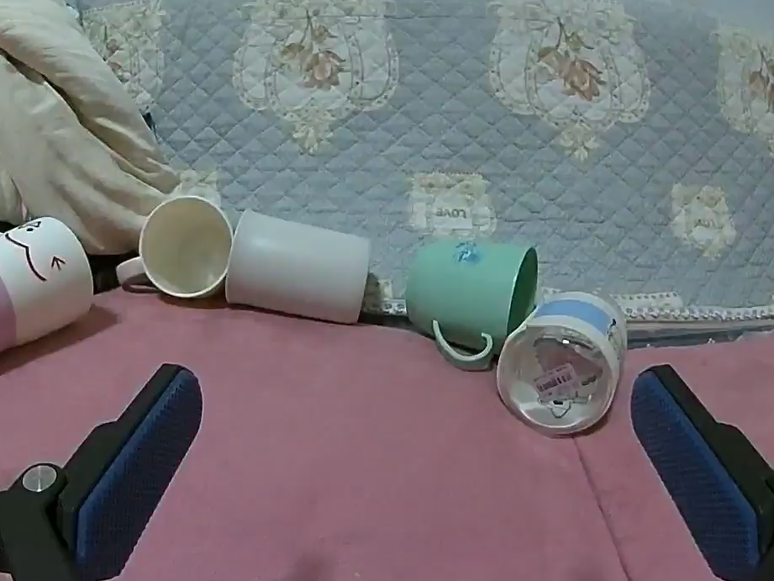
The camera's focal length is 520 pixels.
Input: Estimate the physical length of the white cup at (289, 267) from the picture. [m] A rough figure will do. Return JSON.
Output: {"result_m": 0.11}
Input: Camera distance of the white cup at (289, 267)? [m] A rough figure will do. Return JSON.
Output: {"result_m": 0.39}
Input: Could you tell me the width of the white cup at (289, 267)? [m] A rough figure will do. Return JSON.
Output: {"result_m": 0.07}
Input: What's farther from the viewpoint: the green mug at (471, 290) or the quilted blue wall cover at (695, 169)? Return JSON.
Output: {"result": "quilted blue wall cover"}
